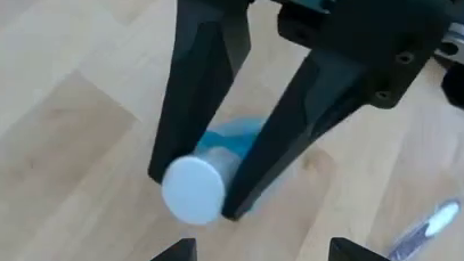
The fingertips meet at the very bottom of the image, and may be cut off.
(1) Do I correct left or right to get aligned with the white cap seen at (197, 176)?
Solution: Left
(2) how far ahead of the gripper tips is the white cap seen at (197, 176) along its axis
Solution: 10 millimeters
